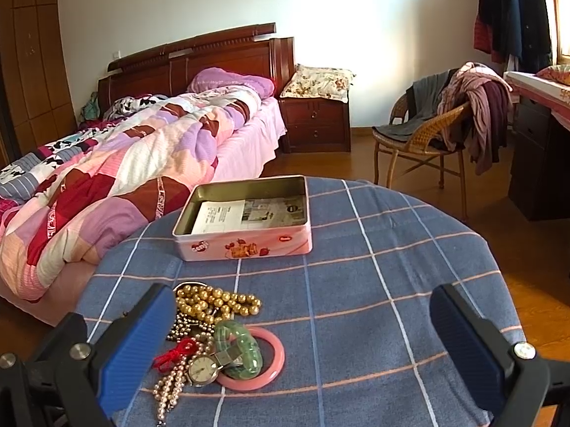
[request] Grasp planning: width of the pink tin box?
[reply] 212 millimetres.
[request] What's the range from the camera to the jewelry seen at 241,386?
[reply] 243 millimetres.
[request] What's the depth of the pink tin box in this frame?
[reply] 543 millimetres.
[request] How far does the camera sit from the polished wooden headboard?
[reply] 2368 millimetres.
